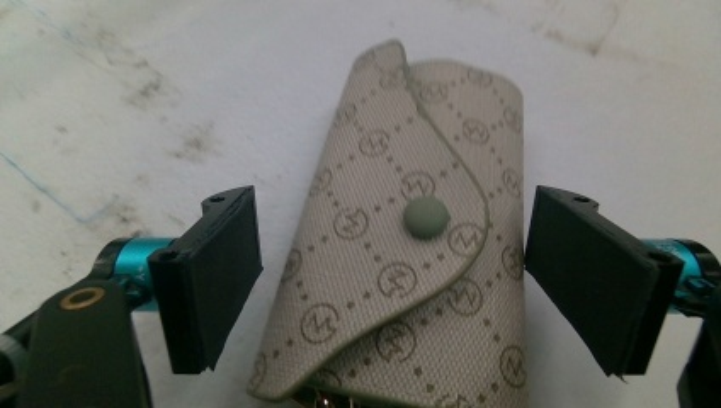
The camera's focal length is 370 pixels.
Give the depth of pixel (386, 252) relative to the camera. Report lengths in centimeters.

8.4

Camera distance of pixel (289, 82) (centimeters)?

15.2

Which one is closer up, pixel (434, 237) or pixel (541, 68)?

pixel (434, 237)

